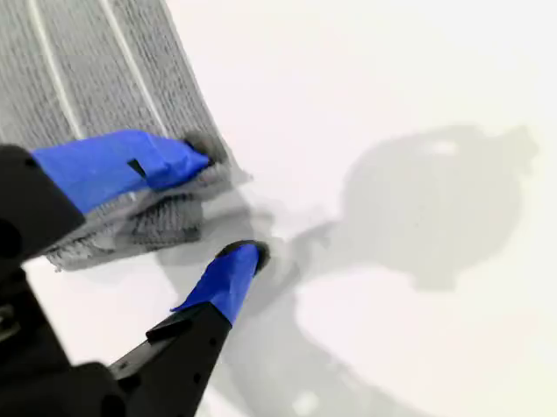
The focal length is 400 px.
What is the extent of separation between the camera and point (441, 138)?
0.428ft

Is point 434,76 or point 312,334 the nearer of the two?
point 434,76

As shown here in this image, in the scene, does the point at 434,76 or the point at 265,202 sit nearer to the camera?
the point at 434,76

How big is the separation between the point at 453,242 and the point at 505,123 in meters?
0.045

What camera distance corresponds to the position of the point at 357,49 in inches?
4.99

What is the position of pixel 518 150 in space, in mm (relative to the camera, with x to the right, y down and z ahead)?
(76, -18, 125)

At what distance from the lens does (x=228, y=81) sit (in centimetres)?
14.4

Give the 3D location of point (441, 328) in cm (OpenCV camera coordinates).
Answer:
(6.5, 4.8, 15.9)

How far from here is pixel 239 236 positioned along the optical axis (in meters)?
0.168

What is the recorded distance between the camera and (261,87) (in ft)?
0.464

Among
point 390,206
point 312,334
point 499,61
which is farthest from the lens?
point 312,334

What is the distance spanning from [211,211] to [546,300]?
131 millimetres

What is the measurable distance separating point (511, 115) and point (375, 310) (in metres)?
0.089

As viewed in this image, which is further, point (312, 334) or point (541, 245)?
point (312, 334)

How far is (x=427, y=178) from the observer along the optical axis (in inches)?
5.40

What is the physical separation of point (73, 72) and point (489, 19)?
0.149 m

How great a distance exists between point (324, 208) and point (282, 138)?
3.2 cm

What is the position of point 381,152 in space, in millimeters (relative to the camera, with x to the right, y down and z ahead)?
(36, -19, 138)

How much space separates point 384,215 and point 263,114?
0.059 metres

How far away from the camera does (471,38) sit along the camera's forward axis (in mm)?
116

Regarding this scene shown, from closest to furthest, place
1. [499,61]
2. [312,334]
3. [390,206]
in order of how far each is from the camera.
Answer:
[499,61]
[390,206]
[312,334]

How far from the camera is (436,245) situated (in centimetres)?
14.6

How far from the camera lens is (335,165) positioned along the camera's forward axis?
145 millimetres
